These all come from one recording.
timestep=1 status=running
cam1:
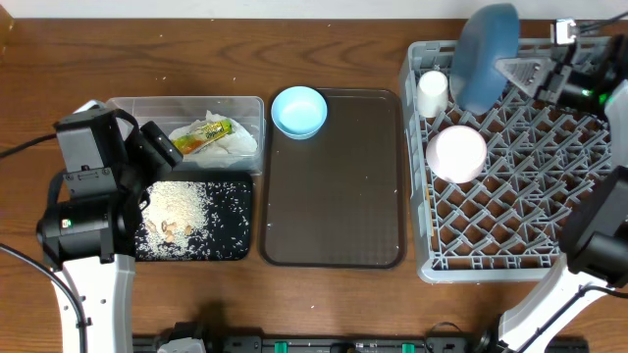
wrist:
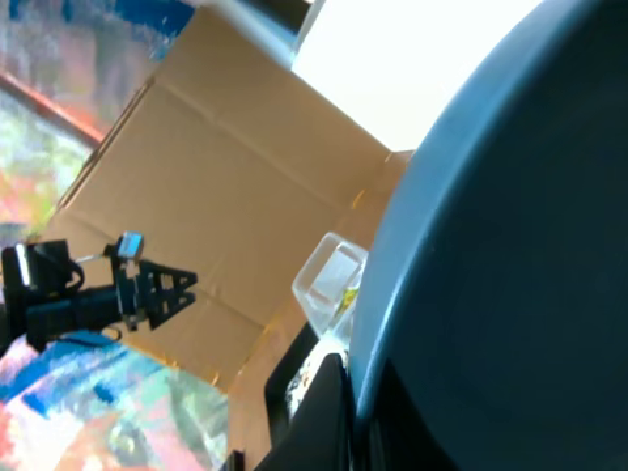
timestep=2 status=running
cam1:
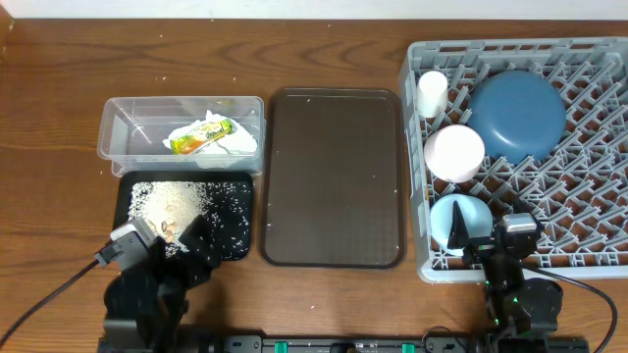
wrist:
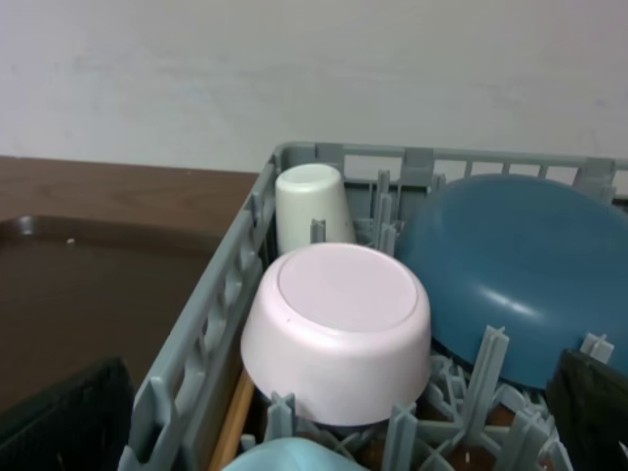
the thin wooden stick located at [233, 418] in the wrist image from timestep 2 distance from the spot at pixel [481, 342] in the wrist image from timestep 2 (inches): 6.1
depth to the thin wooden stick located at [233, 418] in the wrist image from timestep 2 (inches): 9.9
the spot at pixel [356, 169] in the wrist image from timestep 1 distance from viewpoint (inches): 47.0
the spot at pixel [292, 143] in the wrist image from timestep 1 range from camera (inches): 45.5
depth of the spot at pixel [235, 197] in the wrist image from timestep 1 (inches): 45.4
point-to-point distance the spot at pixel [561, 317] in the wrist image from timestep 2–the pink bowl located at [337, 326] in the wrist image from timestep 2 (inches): 5.1
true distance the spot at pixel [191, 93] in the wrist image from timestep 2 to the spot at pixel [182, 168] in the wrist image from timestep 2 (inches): 4.5
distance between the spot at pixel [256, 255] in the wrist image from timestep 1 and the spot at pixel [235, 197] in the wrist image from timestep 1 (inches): 6.5
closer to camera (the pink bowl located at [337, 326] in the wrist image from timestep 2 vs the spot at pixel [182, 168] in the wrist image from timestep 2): pink bowl located at [337, 326] in the wrist image from timestep 2
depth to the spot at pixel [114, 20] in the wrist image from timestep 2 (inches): 22.2
